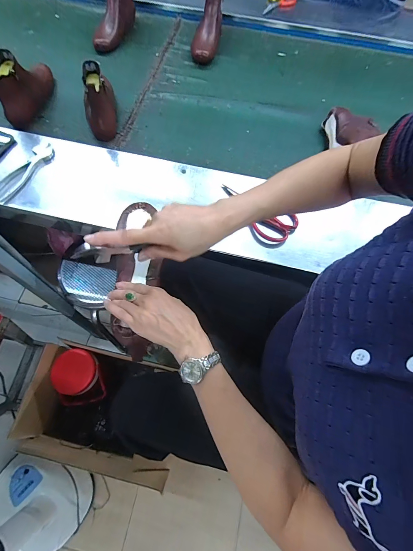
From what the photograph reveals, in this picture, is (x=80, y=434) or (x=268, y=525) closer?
(x=268, y=525)

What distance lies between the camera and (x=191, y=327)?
354 mm

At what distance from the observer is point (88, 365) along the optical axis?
892 millimetres

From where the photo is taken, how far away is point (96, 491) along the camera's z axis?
1000 millimetres

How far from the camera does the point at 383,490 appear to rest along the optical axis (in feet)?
0.570

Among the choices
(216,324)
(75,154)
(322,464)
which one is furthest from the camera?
(75,154)

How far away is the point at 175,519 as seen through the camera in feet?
3.320

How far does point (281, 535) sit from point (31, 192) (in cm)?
75.6

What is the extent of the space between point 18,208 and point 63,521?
1067 millimetres

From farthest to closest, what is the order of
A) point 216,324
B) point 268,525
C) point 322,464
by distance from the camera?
point 216,324
point 268,525
point 322,464

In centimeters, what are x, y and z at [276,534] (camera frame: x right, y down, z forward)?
(6.9, 25.6, 26.9)

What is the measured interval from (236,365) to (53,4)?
1.349m

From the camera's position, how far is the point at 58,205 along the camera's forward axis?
24.26 inches

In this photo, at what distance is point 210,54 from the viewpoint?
874mm

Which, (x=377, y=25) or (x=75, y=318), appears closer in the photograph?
(x=75, y=318)

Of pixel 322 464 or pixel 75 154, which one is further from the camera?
pixel 75 154

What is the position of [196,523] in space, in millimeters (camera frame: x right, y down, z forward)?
(-42, 936, 1018)

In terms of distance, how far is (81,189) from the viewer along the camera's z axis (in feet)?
2.142

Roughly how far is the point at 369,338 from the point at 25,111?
0.940m

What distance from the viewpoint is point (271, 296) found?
596mm

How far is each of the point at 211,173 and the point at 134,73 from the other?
0.513m

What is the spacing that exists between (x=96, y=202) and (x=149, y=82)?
48.7cm

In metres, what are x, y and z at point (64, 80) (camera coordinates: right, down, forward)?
(-0.434, -0.594, 0.801)
